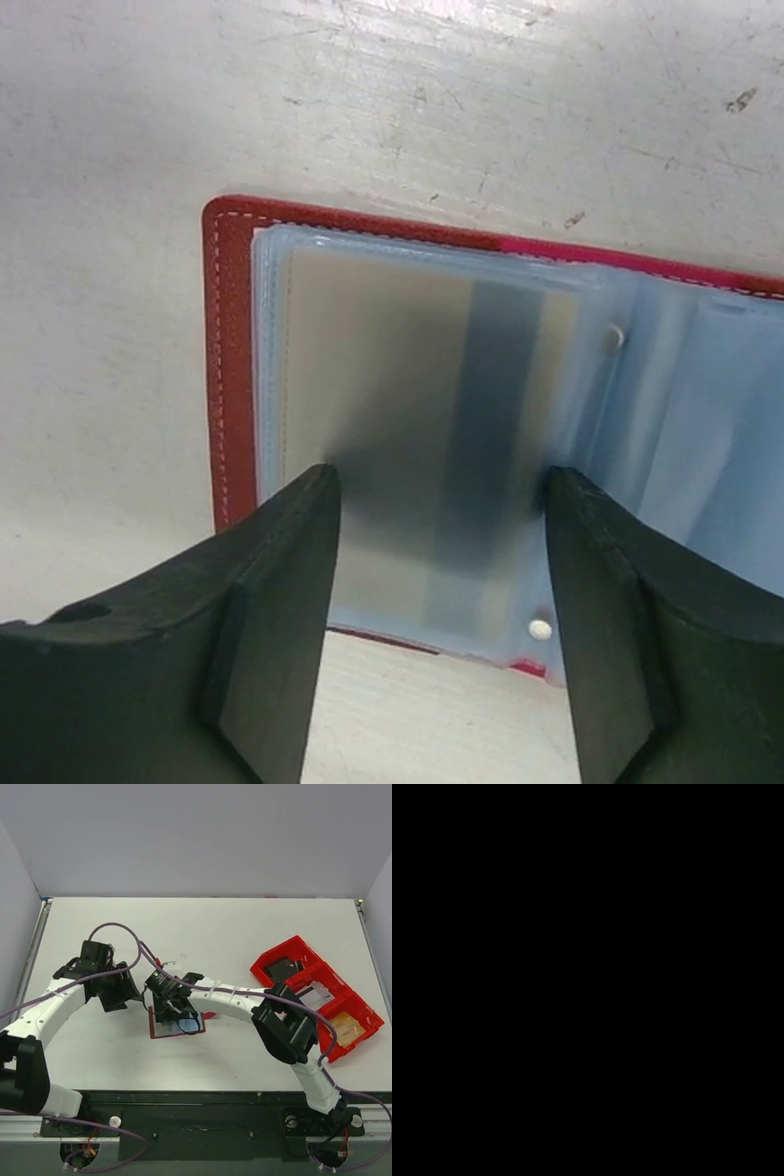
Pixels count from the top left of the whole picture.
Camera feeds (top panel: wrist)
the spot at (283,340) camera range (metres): 0.151
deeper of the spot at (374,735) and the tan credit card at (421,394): spot at (374,735)
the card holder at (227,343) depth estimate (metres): 0.157
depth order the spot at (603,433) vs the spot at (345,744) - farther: spot at (345,744)
